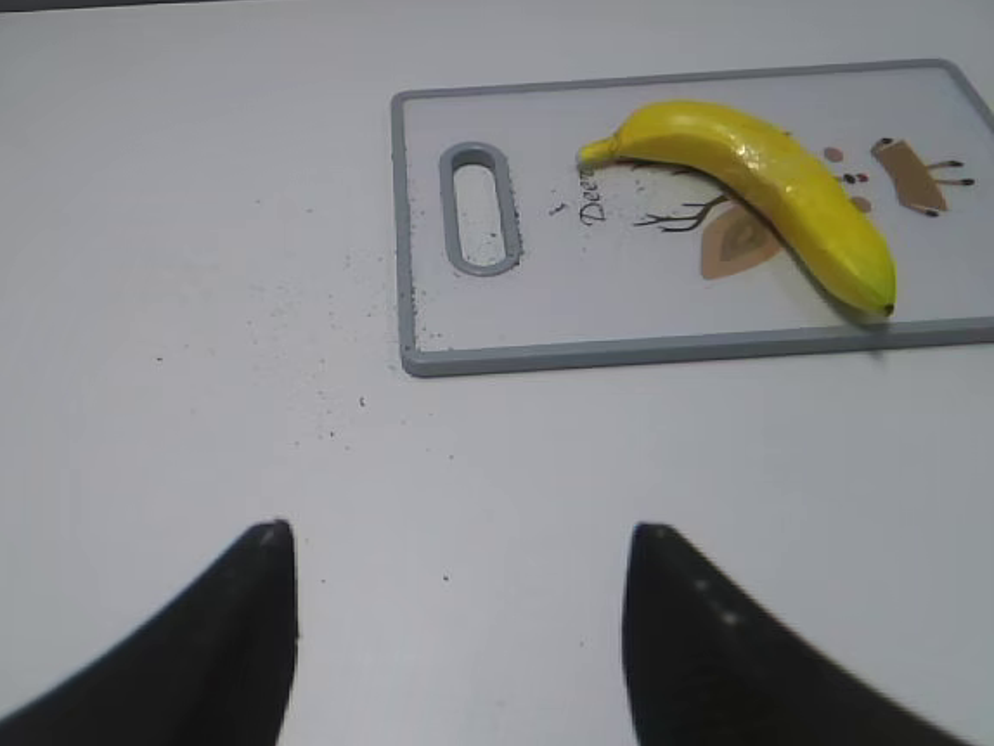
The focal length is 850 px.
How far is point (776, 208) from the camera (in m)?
0.451
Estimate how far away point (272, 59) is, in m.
0.610
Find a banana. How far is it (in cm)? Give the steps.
Location: (762, 189)
Opposite edges: (626, 120), (894, 261)
Size in the image = √((894 − 626)² + (261 − 120)²) = 303 px
Actual size ≈ 16.6 cm
Distance from the camera = focal length × actual size ÷ size in the image = 850 × 16.6 ÷ 303 = 46.6 cm
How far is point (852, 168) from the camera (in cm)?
49.2
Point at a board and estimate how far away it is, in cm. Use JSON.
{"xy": [612, 324], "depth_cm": 43.3}
